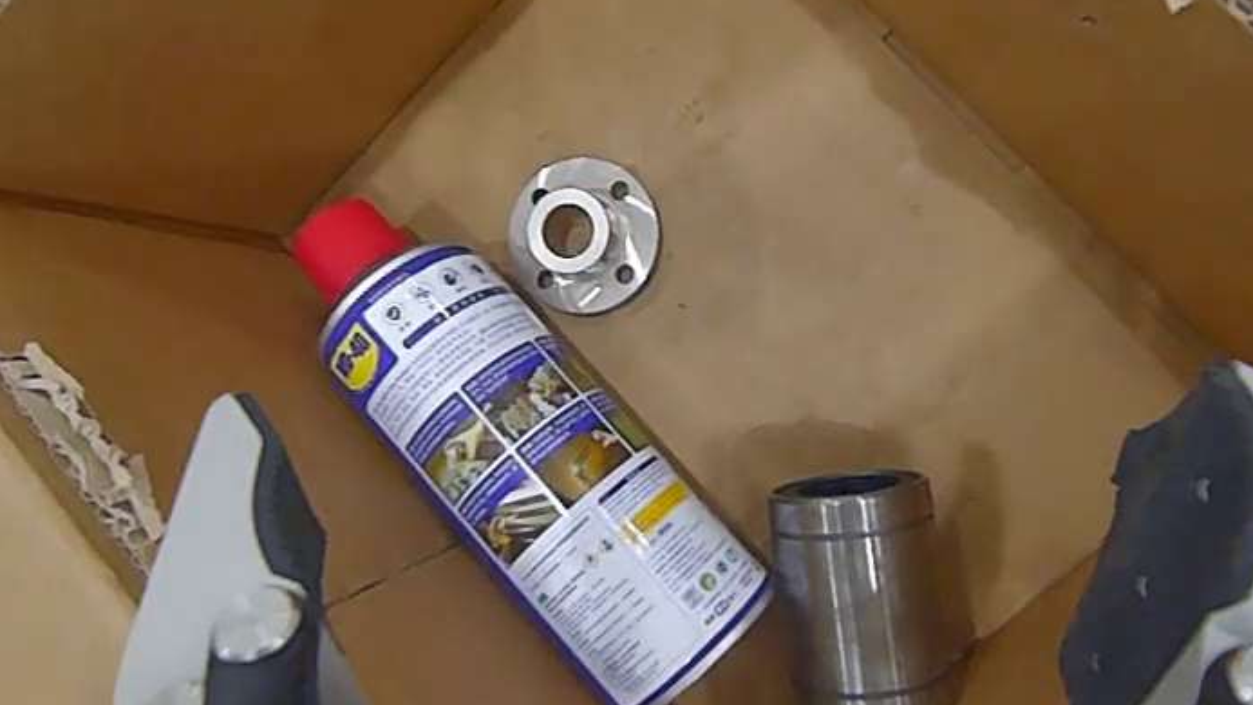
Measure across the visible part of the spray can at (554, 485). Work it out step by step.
True size: about 19.6 cm
Edge pixels: (318, 211), (710, 665)
Apparent size = sqrt((710 - 318)^2 + (665 - 211)^2) = 600 px
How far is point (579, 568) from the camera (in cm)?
25.5
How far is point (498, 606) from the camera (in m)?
0.270
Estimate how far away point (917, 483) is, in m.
0.263
